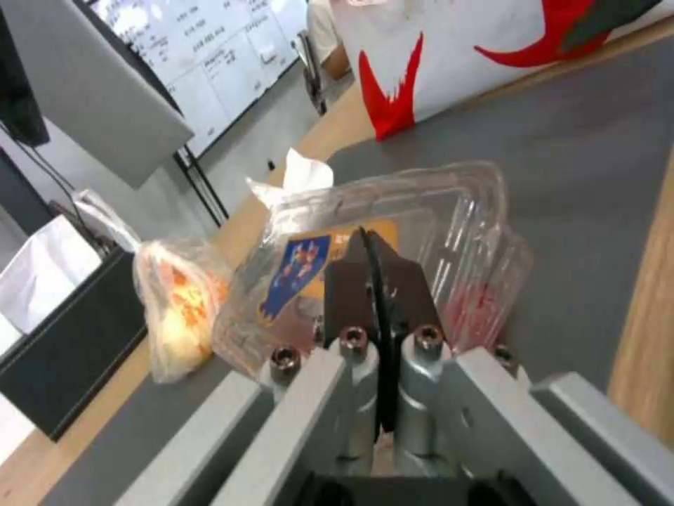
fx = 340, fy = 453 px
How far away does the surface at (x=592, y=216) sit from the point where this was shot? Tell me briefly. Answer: That's 0.163 m.
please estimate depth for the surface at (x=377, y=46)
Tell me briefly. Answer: It's roughly 0.330 m from the lens.
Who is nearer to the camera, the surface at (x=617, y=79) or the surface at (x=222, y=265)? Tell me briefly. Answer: Should be the surface at (x=617, y=79).
